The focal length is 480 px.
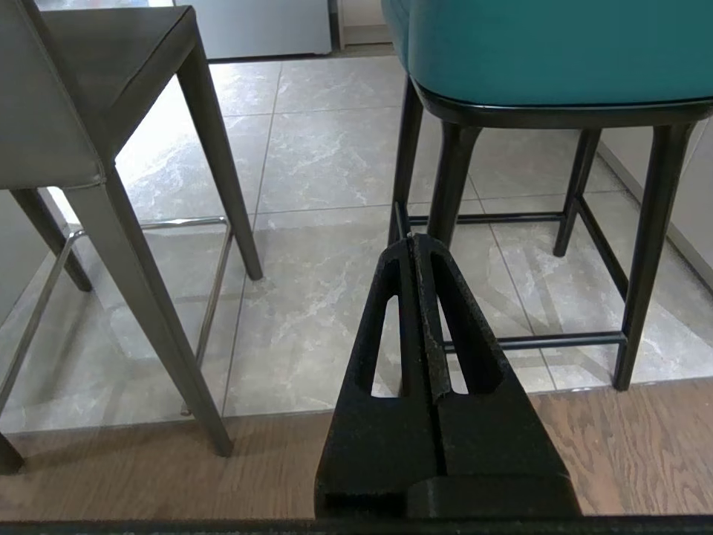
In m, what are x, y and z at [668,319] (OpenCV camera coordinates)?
(0.640, 0.107, 0.955)

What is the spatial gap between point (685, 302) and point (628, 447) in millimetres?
400

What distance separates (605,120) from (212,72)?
1876 mm

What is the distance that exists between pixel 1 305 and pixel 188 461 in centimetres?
58.1

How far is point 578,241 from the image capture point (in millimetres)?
1155

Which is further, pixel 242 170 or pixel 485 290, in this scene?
pixel 242 170

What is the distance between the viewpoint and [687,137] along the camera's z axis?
1.833 ft

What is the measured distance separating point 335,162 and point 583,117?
3.401 feet

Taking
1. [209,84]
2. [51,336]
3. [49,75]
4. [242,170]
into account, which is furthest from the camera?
[242,170]

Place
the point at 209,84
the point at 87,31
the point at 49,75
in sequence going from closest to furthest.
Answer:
the point at 49,75
the point at 87,31
the point at 209,84

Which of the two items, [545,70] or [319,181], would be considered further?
[319,181]

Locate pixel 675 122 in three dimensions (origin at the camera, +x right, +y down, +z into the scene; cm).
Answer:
(34.5, -15.7, 50.3)

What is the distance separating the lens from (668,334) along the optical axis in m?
0.930

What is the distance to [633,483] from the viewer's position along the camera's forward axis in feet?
2.392

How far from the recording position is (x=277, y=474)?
777 mm

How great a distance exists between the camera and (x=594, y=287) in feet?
3.405

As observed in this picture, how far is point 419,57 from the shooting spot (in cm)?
49.6

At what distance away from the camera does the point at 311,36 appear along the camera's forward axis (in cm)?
204.5

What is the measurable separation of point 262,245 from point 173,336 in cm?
61.0

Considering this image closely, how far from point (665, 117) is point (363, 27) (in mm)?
1897

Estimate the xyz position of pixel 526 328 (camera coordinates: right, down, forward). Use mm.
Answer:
(347, 125, 966)

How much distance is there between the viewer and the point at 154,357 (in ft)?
3.149

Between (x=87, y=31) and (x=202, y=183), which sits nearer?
(x=87, y=31)
